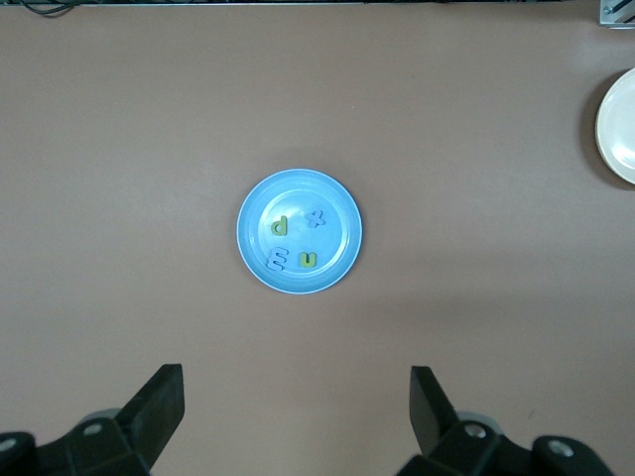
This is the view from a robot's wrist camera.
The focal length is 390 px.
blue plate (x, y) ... column 298, row 192
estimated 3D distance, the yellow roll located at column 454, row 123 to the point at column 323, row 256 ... yellow roll not found
